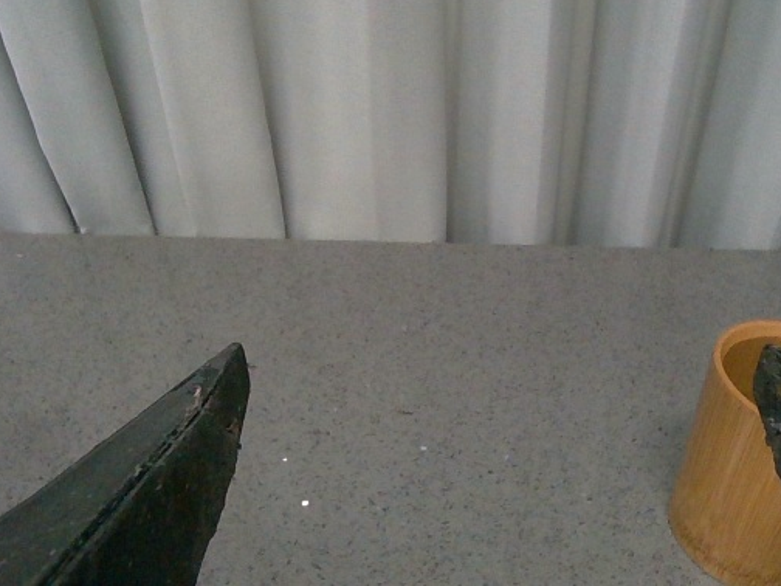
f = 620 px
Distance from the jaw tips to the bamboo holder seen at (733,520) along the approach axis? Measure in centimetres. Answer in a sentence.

Counting only the direction the gripper points, the bamboo holder seen at (733,520) is ahead of the jaw tips by 12.4 centimetres.

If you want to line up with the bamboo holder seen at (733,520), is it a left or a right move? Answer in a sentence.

To bring the tool in line with the bamboo holder seen at (733,520), nudge it right.

